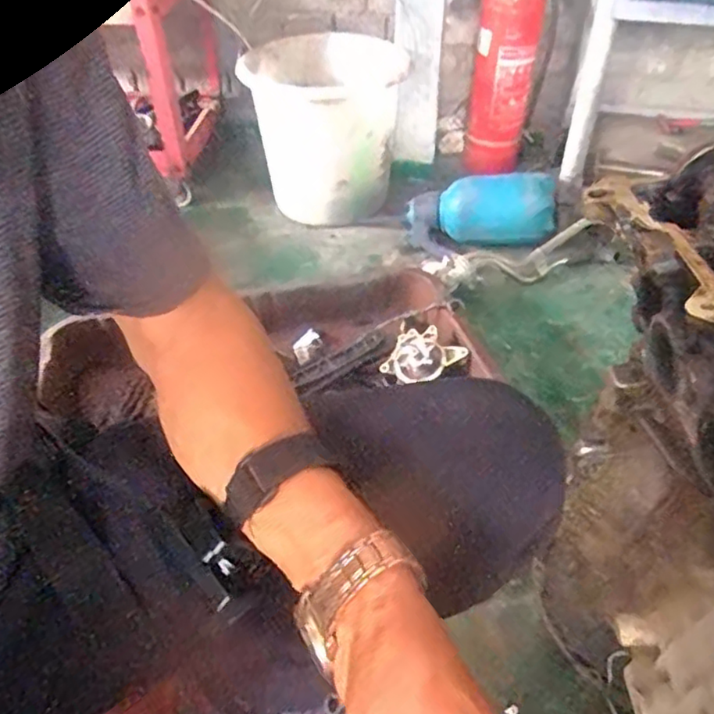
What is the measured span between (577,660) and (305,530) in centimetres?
47.9

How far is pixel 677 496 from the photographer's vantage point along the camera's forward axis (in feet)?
1.522

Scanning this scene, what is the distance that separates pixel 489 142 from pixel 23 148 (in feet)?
4.435

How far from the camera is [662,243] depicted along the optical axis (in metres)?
0.340

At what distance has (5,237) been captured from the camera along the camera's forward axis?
0.875ft

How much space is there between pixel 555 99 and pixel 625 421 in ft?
3.347

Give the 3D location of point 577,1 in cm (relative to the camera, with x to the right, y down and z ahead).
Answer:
(41.6, -66.9, 117.8)

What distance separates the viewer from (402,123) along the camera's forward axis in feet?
4.550

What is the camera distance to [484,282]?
1.173 meters

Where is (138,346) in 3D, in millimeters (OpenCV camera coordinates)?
(-131, -6, 374)

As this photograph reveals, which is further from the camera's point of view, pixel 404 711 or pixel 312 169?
pixel 312 169

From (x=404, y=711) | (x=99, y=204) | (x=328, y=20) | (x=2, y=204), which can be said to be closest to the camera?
(x=404, y=711)

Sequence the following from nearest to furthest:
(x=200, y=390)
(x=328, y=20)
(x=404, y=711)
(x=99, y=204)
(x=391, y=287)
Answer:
(x=404, y=711), (x=99, y=204), (x=200, y=390), (x=391, y=287), (x=328, y=20)

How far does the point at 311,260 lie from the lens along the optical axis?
49.54 inches

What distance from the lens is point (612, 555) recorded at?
1.753 ft

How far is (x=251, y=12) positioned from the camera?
4.658 feet

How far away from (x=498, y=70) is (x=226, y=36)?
0.648 meters

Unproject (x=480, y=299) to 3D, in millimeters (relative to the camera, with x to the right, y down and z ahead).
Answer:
(227, -105, 1146)

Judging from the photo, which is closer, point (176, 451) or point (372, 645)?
point (372, 645)

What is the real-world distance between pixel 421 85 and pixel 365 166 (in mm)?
235

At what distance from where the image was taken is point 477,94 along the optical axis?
1.450 metres

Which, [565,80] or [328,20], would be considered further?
[328,20]

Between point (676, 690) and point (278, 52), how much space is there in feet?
4.159
